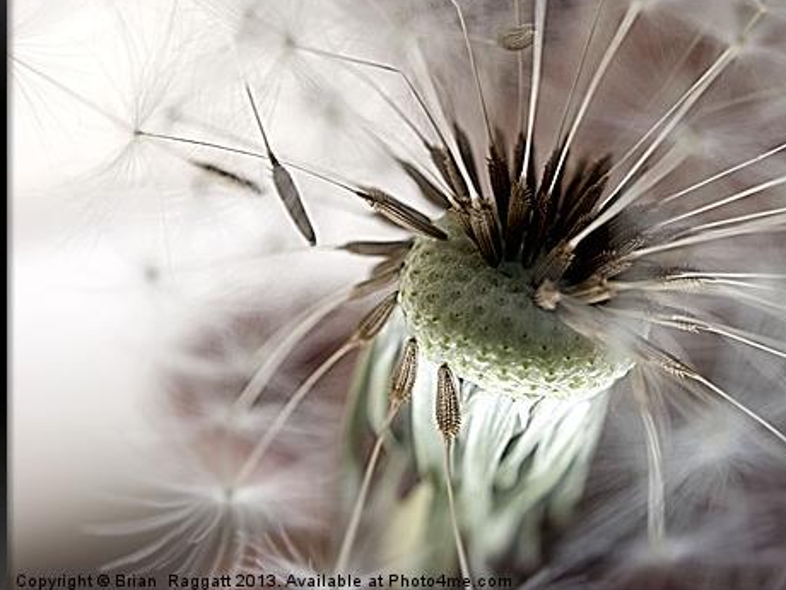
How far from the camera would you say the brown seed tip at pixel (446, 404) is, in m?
0.063 meters
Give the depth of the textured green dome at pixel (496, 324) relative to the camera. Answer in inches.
2.4 inches
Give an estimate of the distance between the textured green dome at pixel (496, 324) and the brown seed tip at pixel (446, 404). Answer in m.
0.005 meters
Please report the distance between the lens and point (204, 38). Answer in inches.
2.5 inches
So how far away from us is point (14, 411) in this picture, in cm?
6.4 centimeters
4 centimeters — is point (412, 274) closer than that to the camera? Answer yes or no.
no
